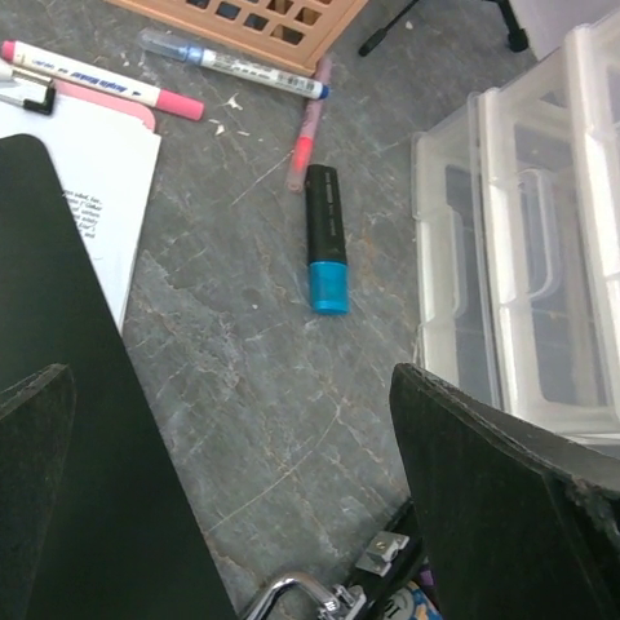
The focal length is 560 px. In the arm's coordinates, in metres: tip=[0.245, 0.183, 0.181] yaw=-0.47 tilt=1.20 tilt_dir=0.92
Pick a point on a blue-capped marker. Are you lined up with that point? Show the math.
Blue-capped marker: pixel (162, 44)
Spot straight below the gripper: (106, 420)
Error right in the image: about 0.018 m
Error up in the image: about 0.240 m
Image right, in the arm's axes = (cos(yaw), sin(yaw)) = (cos(-0.47), sin(-0.47)) = (0.892, -0.453)
Image up, in the arm's axes = (-sin(yaw), cos(yaw)) = (0.453, 0.892)
Move = error right * image right + error up * image up = 0.018 * (0.892, -0.453) + 0.240 * (0.453, 0.892) = (0.125, 0.206) m
Target = tip + move = (0.245, 0.183) + (0.125, 0.206) = (0.370, 0.389) m
Distance to move = sqrt(0.125^2 + 0.206^2) = 0.241 m
Lined up (within 0.02 m)? 0.241 >= 0.02, so no
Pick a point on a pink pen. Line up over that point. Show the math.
Pink pen: pixel (302, 149)
Spot straight below the gripper: (106, 420)
Error right in the image: about 0.120 m
Error up in the image: about 0.188 m
Image right, in the arm's axes = (cos(yaw), sin(yaw)) = (cos(-0.47), sin(-0.47)) = (0.892, -0.453)
Image up, in the arm's axes = (-sin(yaw), cos(yaw)) = (0.453, 0.892)
Move = error right * image right + error up * image up = 0.120 * (0.892, -0.453) + 0.188 * (0.453, 0.892) = (0.192, 0.113) m
Target = tip + move = (0.245, 0.183) + (0.192, 0.113) = (0.437, 0.296) m
Distance to move = sqrt(0.192^2 + 0.113^2) = 0.223 m
Lined up to begin with (within 0.02 m)? 0.223 >= 0.02, so no
